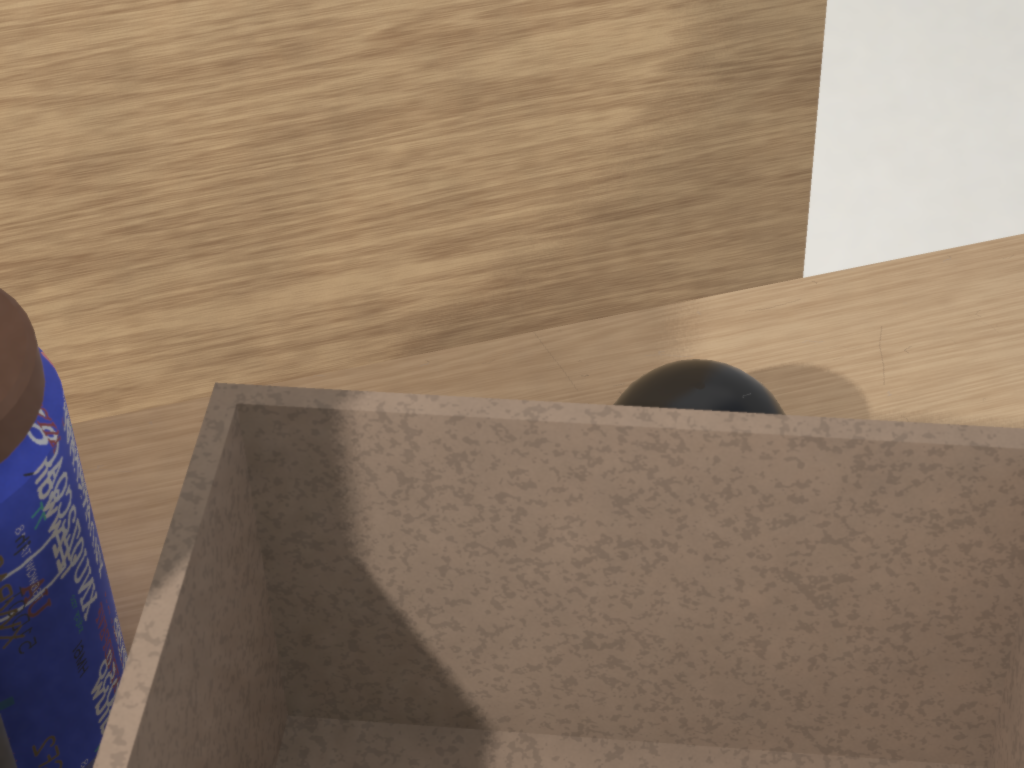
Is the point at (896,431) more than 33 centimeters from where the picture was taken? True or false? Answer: True
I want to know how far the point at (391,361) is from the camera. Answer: About 67.3 centimeters
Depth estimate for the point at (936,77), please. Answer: About 211.7 centimeters
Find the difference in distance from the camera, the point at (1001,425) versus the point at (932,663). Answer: About 12.3 centimeters
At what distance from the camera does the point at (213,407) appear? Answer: About 48.5 centimeters
